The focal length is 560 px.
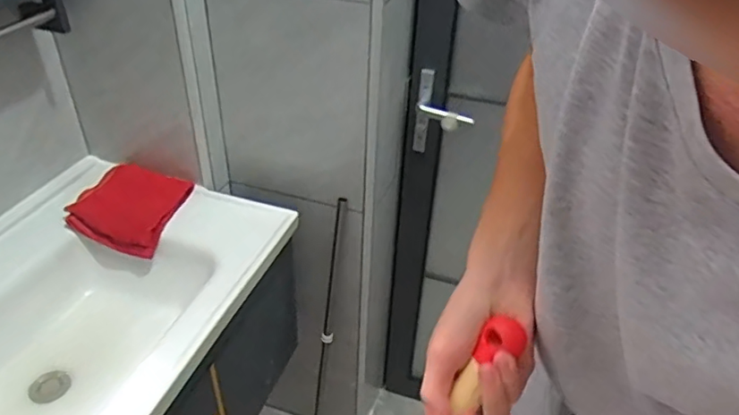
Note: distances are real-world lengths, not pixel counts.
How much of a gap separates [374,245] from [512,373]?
810 mm

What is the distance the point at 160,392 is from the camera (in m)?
0.740

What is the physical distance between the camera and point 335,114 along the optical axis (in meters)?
1.055

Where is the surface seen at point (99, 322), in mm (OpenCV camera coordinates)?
(-446, 190, 933)

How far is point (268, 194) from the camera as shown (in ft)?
3.620

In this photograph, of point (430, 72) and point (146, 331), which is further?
point (430, 72)

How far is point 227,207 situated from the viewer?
106.7 centimetres

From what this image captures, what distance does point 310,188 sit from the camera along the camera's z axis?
43.83 inches

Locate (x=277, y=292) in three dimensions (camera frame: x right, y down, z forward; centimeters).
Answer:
(-17.6, 16.2, 108.1)

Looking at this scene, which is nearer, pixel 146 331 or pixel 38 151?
pixel 146 331

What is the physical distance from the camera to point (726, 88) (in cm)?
21.3

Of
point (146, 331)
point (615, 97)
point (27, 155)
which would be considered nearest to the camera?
point (615, 97)

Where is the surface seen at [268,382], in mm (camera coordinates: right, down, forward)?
(-204, 354, 1141)

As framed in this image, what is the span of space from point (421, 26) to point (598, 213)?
0.775m

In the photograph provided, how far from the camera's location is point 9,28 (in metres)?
0.828

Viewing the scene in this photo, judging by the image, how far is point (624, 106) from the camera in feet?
0.865

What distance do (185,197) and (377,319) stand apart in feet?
1.833

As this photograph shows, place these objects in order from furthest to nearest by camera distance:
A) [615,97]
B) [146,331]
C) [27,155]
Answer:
1. [27,155]
2. [146,331]
3. [615,97]

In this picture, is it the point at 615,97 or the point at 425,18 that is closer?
the point at 615,97

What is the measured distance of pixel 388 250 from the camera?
128.5 cm

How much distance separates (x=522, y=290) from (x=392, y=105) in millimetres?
683

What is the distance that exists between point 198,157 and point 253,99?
156mm

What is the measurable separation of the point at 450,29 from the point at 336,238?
1.492ft
